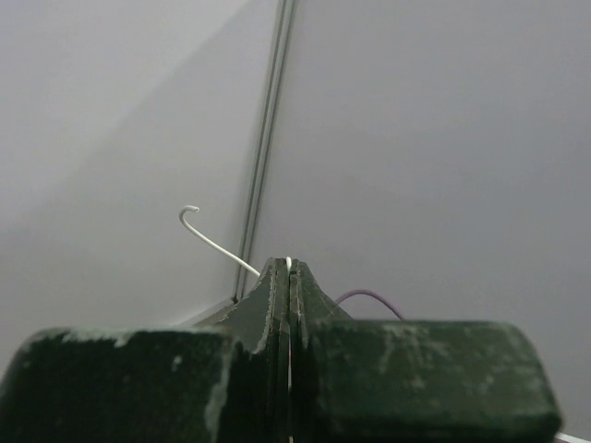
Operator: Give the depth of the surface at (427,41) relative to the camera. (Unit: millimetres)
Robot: 672 mm.
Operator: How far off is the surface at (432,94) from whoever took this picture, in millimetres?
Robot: 687 mm.
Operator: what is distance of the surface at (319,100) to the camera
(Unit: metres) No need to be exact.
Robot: 0.83 m.
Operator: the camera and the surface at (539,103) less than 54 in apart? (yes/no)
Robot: Yes.
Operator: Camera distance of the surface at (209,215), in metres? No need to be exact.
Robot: 0.91 m.
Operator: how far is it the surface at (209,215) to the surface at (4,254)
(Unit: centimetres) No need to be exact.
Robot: 43 cm.
